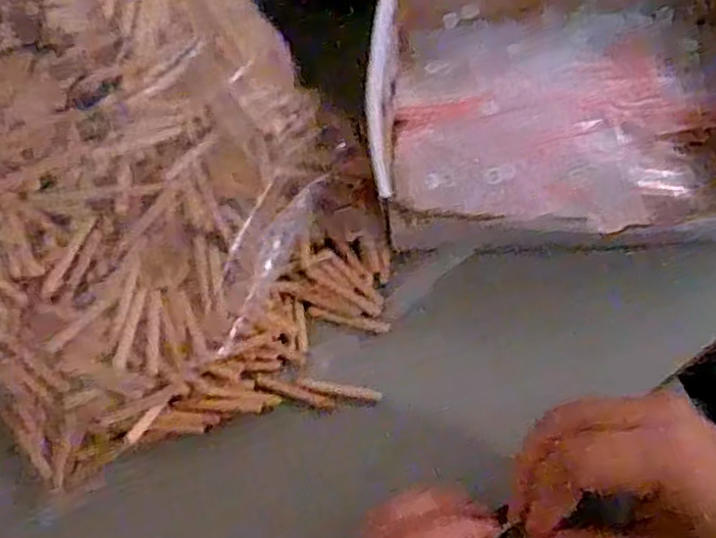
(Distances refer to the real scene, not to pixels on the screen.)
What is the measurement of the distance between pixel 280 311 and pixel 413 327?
7.8cm

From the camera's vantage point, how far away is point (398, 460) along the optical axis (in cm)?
39.4

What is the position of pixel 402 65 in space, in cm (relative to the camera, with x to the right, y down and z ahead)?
(3.0, -13.3, 45.7)

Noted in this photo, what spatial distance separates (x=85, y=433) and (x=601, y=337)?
29.2 centimetres

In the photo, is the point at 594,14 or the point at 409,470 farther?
the point at 594,14

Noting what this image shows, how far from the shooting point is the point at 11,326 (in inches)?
14.82

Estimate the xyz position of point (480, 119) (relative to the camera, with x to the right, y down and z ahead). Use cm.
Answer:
(7.8, -9.3, 43.3)

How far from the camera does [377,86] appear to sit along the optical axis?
402 millimetres

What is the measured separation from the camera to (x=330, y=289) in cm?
41.3

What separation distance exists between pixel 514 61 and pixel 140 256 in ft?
0.85

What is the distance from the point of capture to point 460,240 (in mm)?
413

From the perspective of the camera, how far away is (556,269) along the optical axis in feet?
1.33

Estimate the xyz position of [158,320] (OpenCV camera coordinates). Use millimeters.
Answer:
(-110, 28, 397)

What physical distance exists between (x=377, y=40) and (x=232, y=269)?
0.16 metres

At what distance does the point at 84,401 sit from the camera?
380mm

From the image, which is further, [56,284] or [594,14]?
[594,14]

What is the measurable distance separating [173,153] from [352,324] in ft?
0.46

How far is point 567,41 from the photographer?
0.44 meters

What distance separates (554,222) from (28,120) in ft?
0.96

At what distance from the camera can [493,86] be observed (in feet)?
1.44
